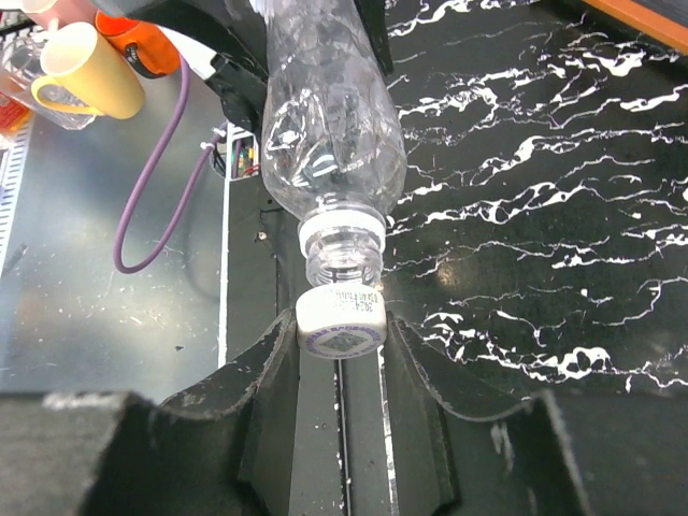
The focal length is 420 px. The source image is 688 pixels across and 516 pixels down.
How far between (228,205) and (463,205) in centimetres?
27.3

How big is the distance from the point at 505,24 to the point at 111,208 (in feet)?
1.788

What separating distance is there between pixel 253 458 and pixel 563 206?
0.418m

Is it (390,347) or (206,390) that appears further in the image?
(390,347)

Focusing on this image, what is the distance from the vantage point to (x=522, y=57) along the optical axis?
473 mm

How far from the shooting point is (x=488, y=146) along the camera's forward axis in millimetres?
451

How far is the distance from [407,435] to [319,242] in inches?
2.65

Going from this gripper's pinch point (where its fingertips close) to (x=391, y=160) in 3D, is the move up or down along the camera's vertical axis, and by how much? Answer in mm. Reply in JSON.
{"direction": "up", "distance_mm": 57}

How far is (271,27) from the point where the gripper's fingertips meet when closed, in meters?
0.137

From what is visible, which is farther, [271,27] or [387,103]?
[271,27]

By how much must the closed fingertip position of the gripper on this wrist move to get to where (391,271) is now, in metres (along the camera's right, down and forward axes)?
(0.047, -0.010, 0.285)

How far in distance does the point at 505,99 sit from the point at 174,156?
0.415m

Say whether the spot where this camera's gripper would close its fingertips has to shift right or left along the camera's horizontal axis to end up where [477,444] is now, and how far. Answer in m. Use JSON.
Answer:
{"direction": "right", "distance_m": 0.017}

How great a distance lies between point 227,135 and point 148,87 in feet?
0.564

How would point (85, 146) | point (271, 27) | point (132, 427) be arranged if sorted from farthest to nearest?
point (85, 146) > point (271, 27) > point (132, 427)

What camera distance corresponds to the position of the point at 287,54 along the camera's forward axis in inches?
6.74

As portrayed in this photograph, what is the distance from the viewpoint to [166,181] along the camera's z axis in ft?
1.783

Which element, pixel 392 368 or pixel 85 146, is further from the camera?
pixel 85 146

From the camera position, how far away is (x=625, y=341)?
1.191 feet

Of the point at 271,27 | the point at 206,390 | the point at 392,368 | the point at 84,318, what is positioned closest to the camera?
the point at 206,390

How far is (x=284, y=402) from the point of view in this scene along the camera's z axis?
108mm

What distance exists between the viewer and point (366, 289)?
13.1cm

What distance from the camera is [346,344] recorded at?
0.134 meters

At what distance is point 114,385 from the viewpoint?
469mm

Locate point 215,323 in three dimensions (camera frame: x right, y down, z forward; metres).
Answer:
(-0.146, 0.066, 0.462)

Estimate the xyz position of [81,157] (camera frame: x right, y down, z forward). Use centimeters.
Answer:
(-38.3, -15.1, 59.7)

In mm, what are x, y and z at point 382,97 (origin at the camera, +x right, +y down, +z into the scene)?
(13, -65, 165)
